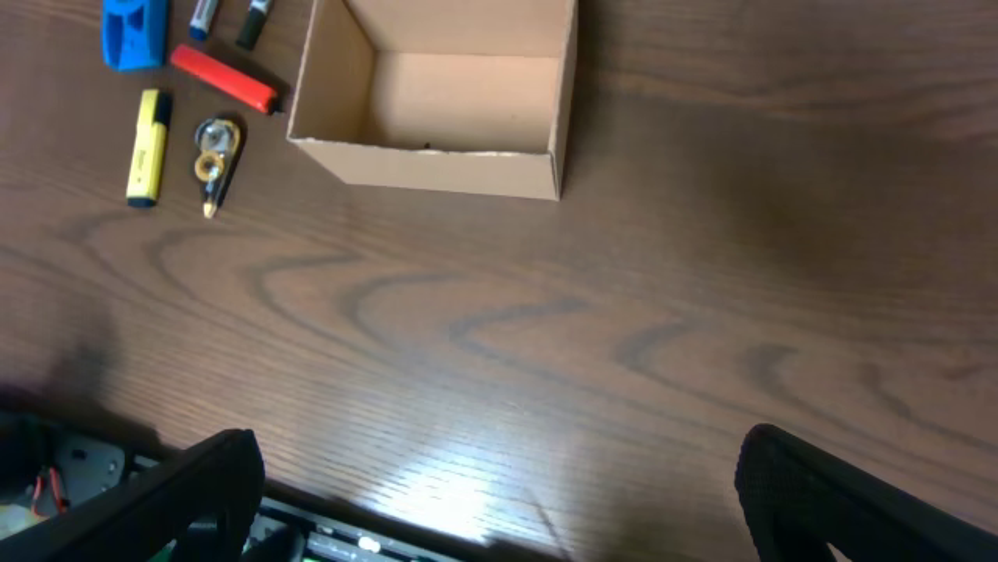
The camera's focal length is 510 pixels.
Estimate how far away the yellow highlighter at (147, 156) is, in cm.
49.7
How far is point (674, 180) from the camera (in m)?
0.408
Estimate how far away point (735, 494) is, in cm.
36.5
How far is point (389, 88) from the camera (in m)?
0.462
